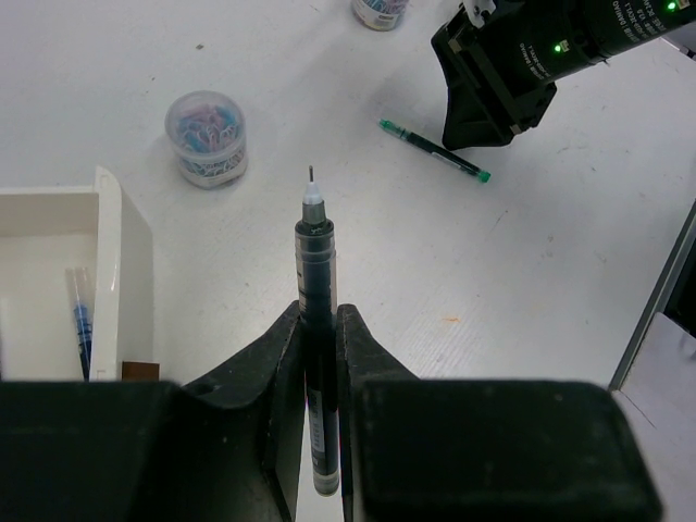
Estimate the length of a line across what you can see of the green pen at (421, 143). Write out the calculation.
Physical size ≈ 11.5 cm
Edges: (381, 122), (488, 179)
Apparent size = √((488 - 381)² + (179 - 122)²) = 121 px
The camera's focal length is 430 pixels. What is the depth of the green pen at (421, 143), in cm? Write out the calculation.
Depth = focal length · physical size / apparent size = 430 · 11.5 / 121 = 40.9 cm
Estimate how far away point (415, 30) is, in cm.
45.1
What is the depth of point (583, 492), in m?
0.030
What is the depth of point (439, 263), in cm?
37.2
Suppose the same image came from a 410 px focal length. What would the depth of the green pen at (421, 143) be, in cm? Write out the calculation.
Depth = focal length · physical size / apparent size = 410 · 11.5 / 121 = 39.0 cm
